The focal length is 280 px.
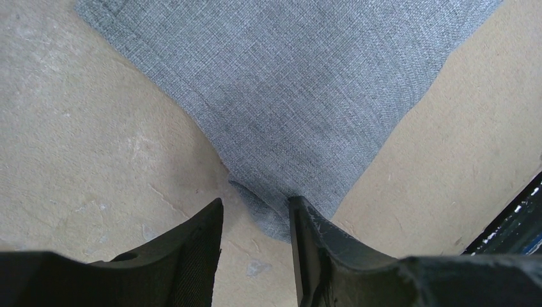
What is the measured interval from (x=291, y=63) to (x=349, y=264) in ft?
0.29

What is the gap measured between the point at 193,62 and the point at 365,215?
154 mm

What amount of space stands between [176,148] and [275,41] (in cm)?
7.2

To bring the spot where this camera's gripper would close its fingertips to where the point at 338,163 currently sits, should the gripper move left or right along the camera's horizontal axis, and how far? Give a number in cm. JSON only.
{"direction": "right", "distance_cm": 4.0}

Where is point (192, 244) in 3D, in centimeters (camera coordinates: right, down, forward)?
(-2.6, 2.8, 8.7)

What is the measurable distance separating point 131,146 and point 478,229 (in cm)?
29.0

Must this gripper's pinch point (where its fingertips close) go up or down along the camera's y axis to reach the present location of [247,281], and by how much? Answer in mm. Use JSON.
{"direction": "down", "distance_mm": 64}

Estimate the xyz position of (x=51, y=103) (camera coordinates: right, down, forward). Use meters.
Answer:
(-0.098, -0.023, 0.119)

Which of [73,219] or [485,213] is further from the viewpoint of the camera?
[485,213]

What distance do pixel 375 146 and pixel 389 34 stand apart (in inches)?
2.15

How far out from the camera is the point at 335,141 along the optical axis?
5.33 inches

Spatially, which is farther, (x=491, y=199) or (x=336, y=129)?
(x=491, y=199)

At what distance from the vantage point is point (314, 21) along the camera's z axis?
0.384 ft

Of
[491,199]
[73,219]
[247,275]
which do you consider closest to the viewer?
[73,219]

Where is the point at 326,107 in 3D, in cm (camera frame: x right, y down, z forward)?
(2.4, -2.3, 12.8)

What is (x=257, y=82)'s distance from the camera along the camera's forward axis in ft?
0.41

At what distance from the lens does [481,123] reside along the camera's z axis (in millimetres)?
197

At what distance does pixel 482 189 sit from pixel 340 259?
221mm

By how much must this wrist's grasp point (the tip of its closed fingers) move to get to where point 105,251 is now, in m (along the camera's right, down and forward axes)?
(-0.089, 0.029, 0.007)

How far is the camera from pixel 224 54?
0.410 ft

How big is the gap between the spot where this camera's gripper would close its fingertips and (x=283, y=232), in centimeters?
3.1

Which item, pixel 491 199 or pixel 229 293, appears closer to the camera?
pixel 229 293

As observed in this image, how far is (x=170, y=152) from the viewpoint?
0.14 meters

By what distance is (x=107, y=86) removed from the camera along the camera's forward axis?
0.12 metres

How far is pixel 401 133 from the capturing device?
7.07 inches

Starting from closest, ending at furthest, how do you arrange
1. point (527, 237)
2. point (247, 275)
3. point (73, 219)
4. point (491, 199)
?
1. point (73, 219)
2. point (247, 275)
3. point (491, 199)
4. point (527, 237)

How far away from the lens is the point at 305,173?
0.462 ft
